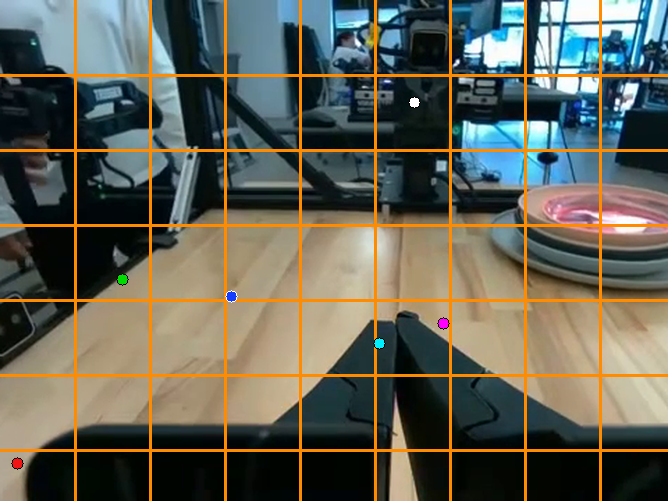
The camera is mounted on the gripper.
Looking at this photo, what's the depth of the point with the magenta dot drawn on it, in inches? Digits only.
17.2
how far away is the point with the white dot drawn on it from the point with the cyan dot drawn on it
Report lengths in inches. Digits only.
20.7
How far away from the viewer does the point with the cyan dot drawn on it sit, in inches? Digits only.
3.4
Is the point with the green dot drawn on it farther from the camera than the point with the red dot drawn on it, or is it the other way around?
point with the green dot drawn on it
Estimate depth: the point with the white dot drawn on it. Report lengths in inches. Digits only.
22.1
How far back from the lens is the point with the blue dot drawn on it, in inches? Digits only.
20.1
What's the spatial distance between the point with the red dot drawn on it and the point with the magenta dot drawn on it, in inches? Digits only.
13.7
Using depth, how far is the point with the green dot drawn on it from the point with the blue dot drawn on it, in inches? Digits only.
6.2
